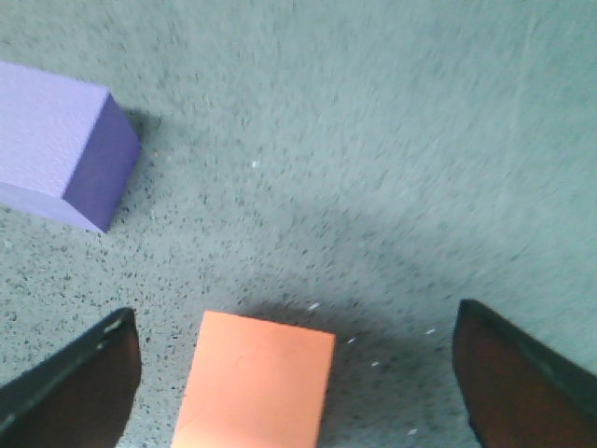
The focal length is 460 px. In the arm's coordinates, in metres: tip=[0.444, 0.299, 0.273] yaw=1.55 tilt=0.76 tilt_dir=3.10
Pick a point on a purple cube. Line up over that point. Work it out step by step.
Purple cube: at (69, 144)
Where the gripper would land: (301, 368)
Error right in the image ≈ -0.111 m
Error up in the image ≈ 0.104 m
Image right, in the arm's axes = (cos(yaw), sin(yaw)) = (cos(1.55), sin(1.55)) = (0.021, 1.000)
Image up, in the arm's axes = (-sin(yaw), cos(yaw)) = (-1.000, 0.021)
Move = error right × image right + error up × image up = -0.111 × (0.021, 1.000) + 0.104 × (-1.000, 0.021) = (-0.106, -0.109) m
Goal = tip + move = (0.444, 0.299) + (-0.106, -0.109) = (0.338, 0.190) m
Length of the move = √((-0.106)² + (-0.109)²) = 0.152 m
Lined up before the move (within 0.02 m)? 0.152 ≥ 0.02, so no
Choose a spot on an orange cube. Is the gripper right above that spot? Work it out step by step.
Orange cube: at (259, 372)
Where the gripper would land: (301, 368)
Error right in the image ≈ -0.018 m
Error up in the image ≈ -0.001 m
Image right, in the arm's axes = (cos(yaw), sin(yaw)) = (cos(1.55), sin(1.55)) = (0.021, 1.000)
Image up, in the arm's axes = (-sin(yaw), cos(yaw)) = (-1.000, 0.021)
Move = error right × image right + error up × image up = -0.018 × (0.021, 1.000) + (-0.001) × (-1.000, 0.021) = (0.001, -0.018) m
Goal = tip + move = (0.444, 0.299) + (0.001, -0.018) = (0.445, 0.281) m
Length of the move = √(0.001² + (-0.018)²) = 0.018 m
Lined up (within 0.02 m)? 0.018 < 0.02, so yes
